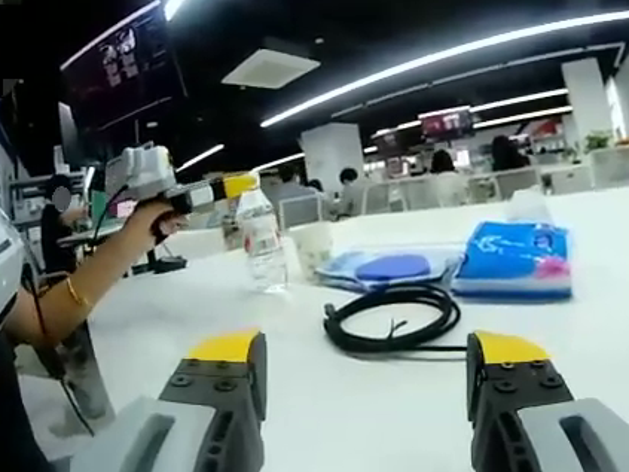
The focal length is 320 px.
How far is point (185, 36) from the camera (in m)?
2.756
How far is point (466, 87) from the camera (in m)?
4.847
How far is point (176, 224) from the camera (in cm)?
39.1
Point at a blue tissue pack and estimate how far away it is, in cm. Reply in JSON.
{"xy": [515, 261], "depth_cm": 28.9}
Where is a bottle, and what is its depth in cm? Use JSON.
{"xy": [257, 221], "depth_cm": 42.8}
